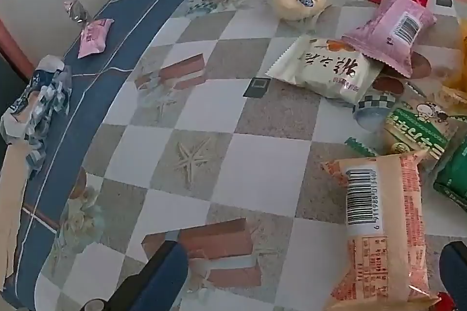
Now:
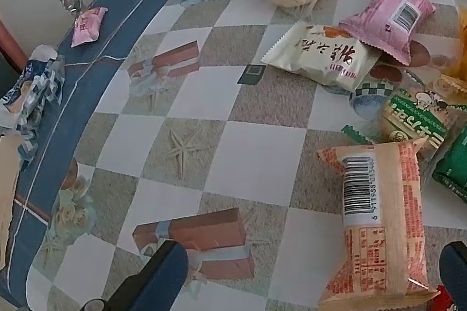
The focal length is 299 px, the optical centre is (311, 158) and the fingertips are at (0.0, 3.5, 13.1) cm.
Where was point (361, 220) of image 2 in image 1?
[364, 230]
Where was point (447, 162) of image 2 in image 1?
[447, 173]
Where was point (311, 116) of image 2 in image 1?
[316, 129]
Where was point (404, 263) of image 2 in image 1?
[405, 270]
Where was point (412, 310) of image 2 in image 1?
out of view
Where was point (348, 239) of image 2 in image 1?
[351, 249]
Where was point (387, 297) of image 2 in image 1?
[389, 304]
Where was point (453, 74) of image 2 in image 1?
[453, 85]
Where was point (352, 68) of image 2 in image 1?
[355, 81]
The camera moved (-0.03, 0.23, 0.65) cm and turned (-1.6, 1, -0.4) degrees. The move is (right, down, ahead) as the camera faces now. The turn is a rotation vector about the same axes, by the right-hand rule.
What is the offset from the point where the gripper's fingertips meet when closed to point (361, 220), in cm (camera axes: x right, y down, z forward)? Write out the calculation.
Match in image 1: (364, 230)
Lens distortion: small
Without the rotation = (364, 230) rotated by (1.6, -1, 0.4) degrees = (358, 221)
Disparity in x = 358 - 361 = -3 px, too small to triangulate
Estimated depth ≈ 14.5 cm
Right of the camera = (x - centre x) × depth / focal length = (361 - 311) × 14.5 / 299 = 2.4 cm
Down from the camera = (y - centre y) × depth / focal length = (220 - 158) × 14.5 / 299 = 3.0 cm
Offset = (right, down, depth) - fingertips = (2.4, 3.0, 14.5) - (0.0, 3.5, 13.1) = (2.4, -0.5, 1.4) cm
Between the fingers? maybe
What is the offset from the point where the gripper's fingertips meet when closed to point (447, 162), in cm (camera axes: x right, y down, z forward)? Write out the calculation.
Match in image 1: (447, 173)
Lens distortion: too large to triangulate
Estimated depth ≈ 17.1 cm
Right of the camera ≈ 8.4 cm
Down from the camera ≈ 0.3 cm
Offset = (right, down, depth) - fingertips = (8.4, 0.3, 17.1) - (0.0, 3.5, 13.1) = (8.4, -3.2, 4.0) cm
Between the fingers? no
